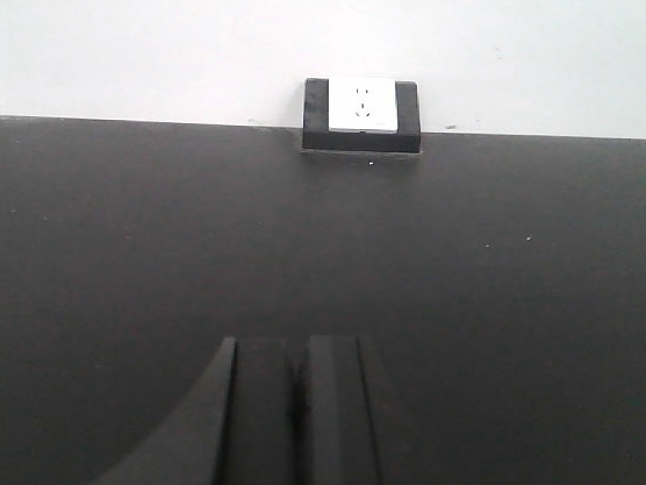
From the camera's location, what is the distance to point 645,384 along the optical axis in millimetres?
375

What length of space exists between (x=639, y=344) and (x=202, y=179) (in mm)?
426

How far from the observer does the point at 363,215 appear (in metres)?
0.56

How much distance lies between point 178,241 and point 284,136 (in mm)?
300

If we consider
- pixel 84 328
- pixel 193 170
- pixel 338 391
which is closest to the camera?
pixel 338 391

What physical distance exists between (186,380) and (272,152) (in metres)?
0.40

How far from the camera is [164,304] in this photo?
1.368ft

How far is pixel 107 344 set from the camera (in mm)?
375

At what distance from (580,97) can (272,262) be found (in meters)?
0.54

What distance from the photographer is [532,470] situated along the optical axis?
0.31 m

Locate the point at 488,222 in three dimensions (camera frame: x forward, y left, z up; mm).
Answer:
(564, -159, 19)

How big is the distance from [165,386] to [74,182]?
0.34 m

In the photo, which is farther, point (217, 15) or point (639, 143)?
point (639, 143)

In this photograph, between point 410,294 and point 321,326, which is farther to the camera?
point 410,294

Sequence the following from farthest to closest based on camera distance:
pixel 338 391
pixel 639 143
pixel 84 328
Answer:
pixel 639 143
pixel 84 328
pixel 338 391

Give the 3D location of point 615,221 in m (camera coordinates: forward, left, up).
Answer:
(0.583, -0.286, 0.021)

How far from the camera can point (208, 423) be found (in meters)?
0.09

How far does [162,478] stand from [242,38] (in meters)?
0.72

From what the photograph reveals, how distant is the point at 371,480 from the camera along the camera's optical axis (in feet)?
0.26

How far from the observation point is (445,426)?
1.097ft

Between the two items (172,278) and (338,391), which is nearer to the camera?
(338,391)

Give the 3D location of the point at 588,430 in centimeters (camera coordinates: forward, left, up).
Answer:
(33.9, -15.0, -10.7)

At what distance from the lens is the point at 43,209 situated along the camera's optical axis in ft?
1.75
